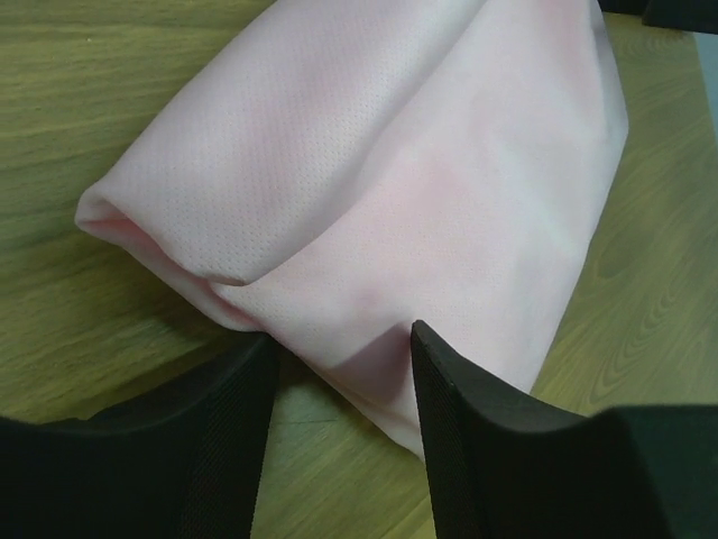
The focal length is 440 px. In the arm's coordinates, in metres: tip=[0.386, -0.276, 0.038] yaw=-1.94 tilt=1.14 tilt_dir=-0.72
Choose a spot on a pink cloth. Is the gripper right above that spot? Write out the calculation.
Pink cloth: at (377, 165)
Where the gripper would land: (343, 330)
Error right in the image ≈ 0.009 m
Error up in the image ≈ 0.058 m
Image right, in the arm's axes = (cos(yaw), sin(yaw)) = (cos(-1.94), sin(-1.94)) = (-0.361, -0.933)
Image up, in the arm's axes = (-sin(yaw), cos(yaw)) = (0.933, -0.361)
Move = error right × image right + error up × image up = 0.009 × (-0.361, -0.933) + 0.058 × (0.933, -0.361) = (0.051, -0.029) m
Goal = tip + move = (0.386, -0.276) + (0.051, -0.029) = (0.437, -0.305) m
Distance to move = √(0.051² + (-0.029)²) = 0.059 m
Lined up (within 0.02 m)? 0.059 ≥ 0.02, so no
